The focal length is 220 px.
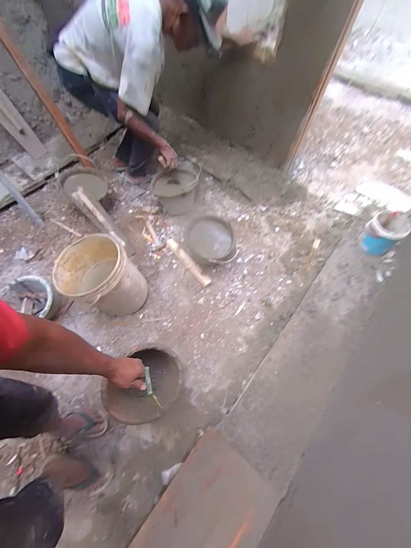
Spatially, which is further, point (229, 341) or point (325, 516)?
point (229, 341)

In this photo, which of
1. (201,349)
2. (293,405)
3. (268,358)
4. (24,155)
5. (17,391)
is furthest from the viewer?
(24,155)

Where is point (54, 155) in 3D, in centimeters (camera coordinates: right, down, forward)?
(-109.2, -85.9, 158.6)

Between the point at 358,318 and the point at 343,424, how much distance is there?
555 mm

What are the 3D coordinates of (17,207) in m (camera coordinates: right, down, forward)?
(-1.280, -0.453, 1.490)

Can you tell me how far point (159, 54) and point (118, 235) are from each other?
908 mm

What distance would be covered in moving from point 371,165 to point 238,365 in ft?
5.961

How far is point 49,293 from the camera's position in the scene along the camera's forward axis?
1.084 m

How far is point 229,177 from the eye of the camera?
1586 millimetres

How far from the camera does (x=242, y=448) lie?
88.1 cm

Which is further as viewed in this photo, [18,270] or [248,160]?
[248,160]

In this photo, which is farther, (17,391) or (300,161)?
(300,161)

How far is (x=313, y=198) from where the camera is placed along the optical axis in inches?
61.09

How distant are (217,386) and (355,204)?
1.490 m

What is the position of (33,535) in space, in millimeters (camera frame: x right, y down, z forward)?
(-346, 526, 441)

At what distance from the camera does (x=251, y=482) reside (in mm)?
808

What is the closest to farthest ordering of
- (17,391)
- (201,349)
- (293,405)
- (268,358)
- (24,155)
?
(17,391)
(293,405)
(268,358)
(201,349)
(24,155)

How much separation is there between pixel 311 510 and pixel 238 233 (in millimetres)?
1250

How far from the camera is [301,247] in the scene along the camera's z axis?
138.1 cm

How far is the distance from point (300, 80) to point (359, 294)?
1191 millimetres

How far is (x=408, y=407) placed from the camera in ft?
2.055

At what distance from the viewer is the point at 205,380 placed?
109.5cm

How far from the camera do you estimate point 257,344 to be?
1132 mm
